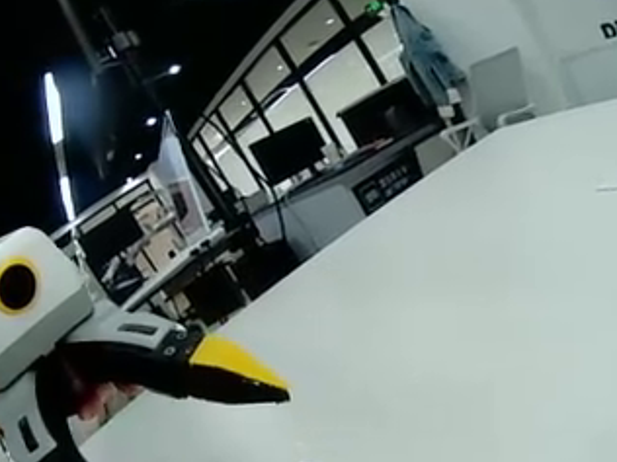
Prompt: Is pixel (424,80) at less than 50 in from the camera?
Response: No.

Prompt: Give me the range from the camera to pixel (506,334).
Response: 9.1 in.

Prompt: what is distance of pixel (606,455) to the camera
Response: 4.5 in.

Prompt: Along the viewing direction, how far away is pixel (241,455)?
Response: 10.1 in.

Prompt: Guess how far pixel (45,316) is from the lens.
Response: 7.2 in.

